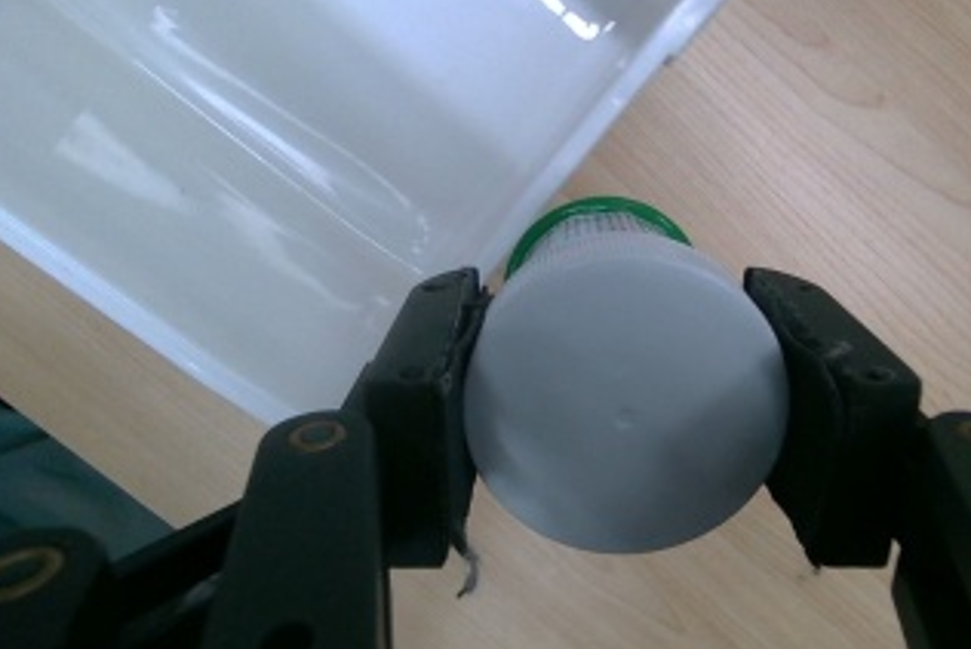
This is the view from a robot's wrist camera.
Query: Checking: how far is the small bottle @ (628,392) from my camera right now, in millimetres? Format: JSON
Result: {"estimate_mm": 83}
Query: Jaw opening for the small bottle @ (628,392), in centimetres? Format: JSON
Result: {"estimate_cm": 4.2}
